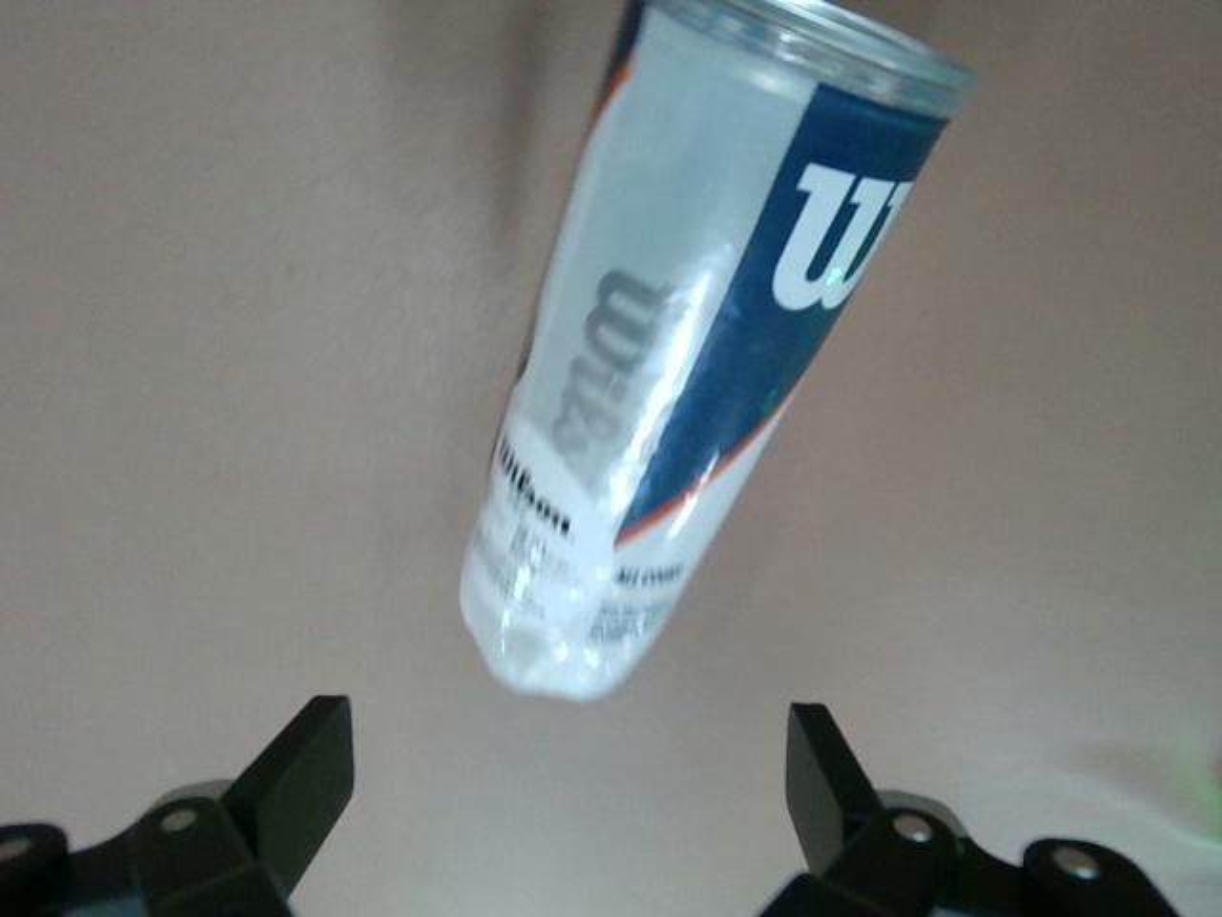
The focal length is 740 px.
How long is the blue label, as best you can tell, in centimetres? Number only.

10.6

